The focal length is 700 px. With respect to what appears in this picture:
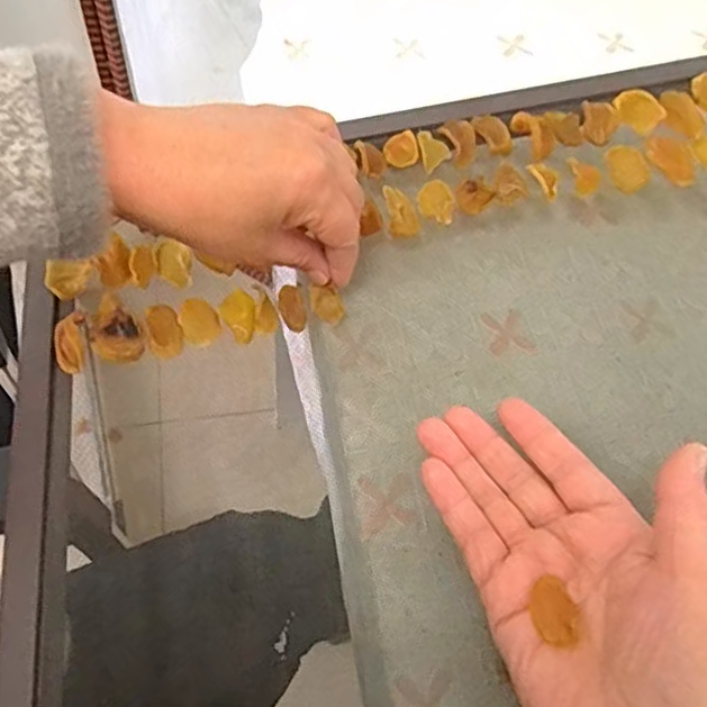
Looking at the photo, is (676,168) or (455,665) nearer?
(455,665)

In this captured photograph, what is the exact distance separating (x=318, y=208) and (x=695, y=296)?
240 mm

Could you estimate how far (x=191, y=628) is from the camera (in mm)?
299

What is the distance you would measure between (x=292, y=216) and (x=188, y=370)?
0.90 meters

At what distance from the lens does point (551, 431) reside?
30.9cm

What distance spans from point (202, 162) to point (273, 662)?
21.3 cm

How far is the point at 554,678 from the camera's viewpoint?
0.840ft

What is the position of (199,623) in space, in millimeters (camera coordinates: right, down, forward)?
(-66, 116, 300)

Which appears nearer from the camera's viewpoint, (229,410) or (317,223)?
(317,223)

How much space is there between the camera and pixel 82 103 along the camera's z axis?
26.4cm

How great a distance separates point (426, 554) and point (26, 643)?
0.571 feet

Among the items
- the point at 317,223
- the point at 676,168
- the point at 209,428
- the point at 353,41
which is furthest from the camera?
the point at 209,428

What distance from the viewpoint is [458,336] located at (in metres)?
0.38

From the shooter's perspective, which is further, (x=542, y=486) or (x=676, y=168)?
(x=676, y=168)

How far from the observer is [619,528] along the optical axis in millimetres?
284

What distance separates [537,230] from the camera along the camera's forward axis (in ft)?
1.41

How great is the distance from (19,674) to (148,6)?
0.88m

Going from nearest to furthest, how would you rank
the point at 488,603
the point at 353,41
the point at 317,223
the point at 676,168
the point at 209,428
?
1. the point at 488,603
2. the point at 317,223
3. the point at 676,168
4. the point at 353,41
5. the point at 209,428

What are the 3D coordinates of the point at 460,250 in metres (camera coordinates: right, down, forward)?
(0.064, -0.062, 0.416)

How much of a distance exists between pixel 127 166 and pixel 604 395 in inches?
10.23

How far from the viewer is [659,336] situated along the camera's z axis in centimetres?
39.2

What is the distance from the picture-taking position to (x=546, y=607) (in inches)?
10.65

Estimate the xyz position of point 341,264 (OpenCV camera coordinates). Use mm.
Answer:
(-6, -45, 355)
